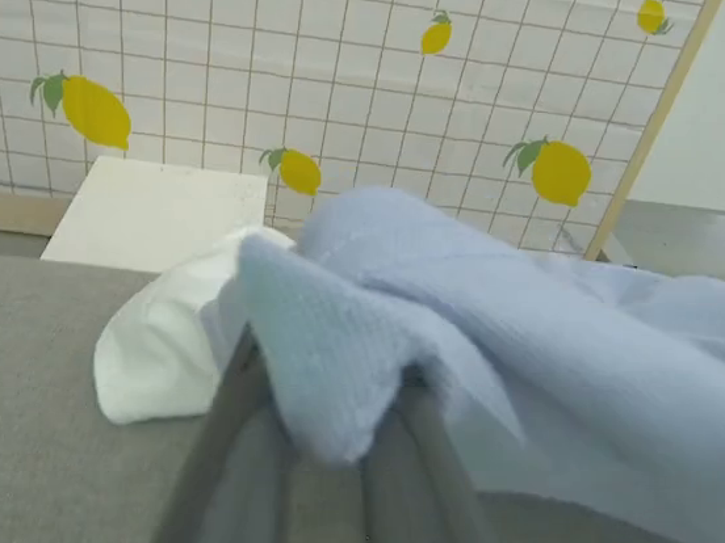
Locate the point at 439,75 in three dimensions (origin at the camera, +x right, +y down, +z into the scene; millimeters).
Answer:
(90, -235, 759)

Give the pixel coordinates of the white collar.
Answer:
[159,349]

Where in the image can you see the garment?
(704,408)

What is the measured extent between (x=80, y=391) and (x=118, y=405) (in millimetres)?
21

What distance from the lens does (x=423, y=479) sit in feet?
0.24

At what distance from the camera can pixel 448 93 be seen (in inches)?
30.51

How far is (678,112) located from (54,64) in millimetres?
917

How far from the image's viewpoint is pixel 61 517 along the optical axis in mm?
207

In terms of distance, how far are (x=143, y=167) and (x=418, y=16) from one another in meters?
0.38

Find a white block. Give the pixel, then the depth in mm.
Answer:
(159, 211), 728 mm

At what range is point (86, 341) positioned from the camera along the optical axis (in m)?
0.27

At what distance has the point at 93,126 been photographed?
0.76 meters

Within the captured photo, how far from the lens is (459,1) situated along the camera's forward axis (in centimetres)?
70.7

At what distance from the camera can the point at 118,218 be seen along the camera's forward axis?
0.70 meters

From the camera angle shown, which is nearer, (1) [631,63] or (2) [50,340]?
(2) [50,340]

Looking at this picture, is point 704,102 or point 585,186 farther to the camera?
point 704,102

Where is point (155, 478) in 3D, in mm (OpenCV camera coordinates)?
(-73, 73, 225)

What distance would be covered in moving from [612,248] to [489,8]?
1.403ft

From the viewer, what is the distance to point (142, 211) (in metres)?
0.72

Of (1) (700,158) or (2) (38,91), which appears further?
(1) (700,158)
